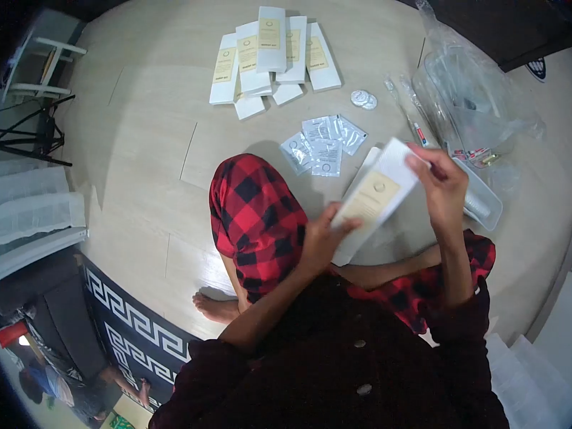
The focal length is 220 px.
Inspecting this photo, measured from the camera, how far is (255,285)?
388mm

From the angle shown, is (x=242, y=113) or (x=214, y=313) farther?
(x=214, y=313)

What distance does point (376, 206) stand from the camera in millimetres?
281

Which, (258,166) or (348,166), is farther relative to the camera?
(348,166)

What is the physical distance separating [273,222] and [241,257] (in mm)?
85

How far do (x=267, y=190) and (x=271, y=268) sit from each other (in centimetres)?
13.6

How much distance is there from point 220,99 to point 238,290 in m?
0.430

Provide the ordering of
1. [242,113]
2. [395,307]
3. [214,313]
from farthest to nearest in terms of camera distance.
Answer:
[214,313]
[242,113]
[395,307]

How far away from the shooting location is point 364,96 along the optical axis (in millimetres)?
403

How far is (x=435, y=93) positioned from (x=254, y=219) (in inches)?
17.66

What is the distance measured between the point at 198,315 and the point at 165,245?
9.15 inches

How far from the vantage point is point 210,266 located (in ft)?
1.778

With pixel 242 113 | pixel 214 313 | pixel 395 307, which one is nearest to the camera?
pixel 395 307

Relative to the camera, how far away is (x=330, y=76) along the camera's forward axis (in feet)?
1.317

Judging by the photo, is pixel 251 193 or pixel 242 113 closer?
pixel 251 193

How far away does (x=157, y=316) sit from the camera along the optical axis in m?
0.615

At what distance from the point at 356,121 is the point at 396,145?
0.758 feet

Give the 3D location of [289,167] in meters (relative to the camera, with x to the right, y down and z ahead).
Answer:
(0.007, -0.102, 0.466)

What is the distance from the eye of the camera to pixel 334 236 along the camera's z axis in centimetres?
30.7

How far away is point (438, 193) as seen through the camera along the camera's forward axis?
20.9cm

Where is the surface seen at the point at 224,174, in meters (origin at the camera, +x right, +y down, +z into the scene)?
(-0.111, -0.073, 0.384)

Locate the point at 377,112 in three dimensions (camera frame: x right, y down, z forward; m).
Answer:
(0.198, -0.229, 0.420)

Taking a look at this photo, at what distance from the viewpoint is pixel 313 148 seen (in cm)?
45.0
